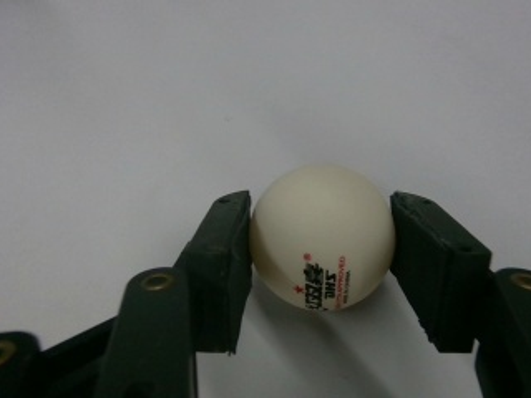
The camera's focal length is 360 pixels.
Query: Find the true width of the white ping-pong ball.
Result: 34 mm.
Query: Let me know the depth of the white ping-pong ball.
Result: 78 mm.
